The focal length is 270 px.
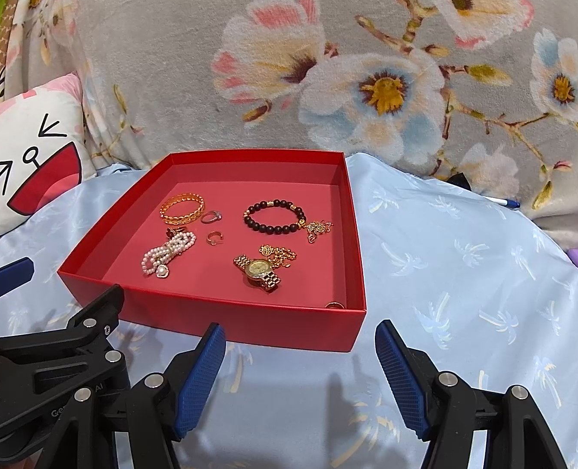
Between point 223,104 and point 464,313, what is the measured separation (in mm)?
442

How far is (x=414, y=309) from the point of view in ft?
0.644

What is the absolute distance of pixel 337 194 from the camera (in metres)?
0.334

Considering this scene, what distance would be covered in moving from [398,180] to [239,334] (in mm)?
311

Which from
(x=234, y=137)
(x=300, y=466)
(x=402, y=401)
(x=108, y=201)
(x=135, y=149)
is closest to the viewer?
(x=402, y=401)

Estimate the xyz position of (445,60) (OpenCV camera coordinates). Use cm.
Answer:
(21.1, -25.1, 26.4)

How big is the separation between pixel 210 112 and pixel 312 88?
17.9cm

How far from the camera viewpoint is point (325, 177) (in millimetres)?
348

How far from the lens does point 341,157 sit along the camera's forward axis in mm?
326

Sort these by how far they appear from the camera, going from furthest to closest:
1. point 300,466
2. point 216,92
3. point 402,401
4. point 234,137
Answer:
point 234,137 → point 216,92 → point 300,466 → point 402,401

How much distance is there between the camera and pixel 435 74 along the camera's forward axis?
28.5 centimetres

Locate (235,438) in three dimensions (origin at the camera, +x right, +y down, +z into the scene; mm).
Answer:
(-32, 113, 115)

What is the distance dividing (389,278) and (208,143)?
393mm

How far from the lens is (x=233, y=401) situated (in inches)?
5.36

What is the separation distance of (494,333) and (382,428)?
140 millimetres

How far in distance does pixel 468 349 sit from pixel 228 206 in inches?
11.44

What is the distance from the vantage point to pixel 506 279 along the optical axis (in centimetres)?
21.8

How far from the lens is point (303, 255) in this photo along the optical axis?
24.8cm

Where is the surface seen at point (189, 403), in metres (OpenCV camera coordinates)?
(-0.032, 0.051, 0.066)

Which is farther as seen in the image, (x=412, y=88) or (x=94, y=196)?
(x=94, y=196)

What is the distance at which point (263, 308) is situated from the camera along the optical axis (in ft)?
0.470

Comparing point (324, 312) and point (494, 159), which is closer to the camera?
point (324, 312)

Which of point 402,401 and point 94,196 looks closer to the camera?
point 402,401
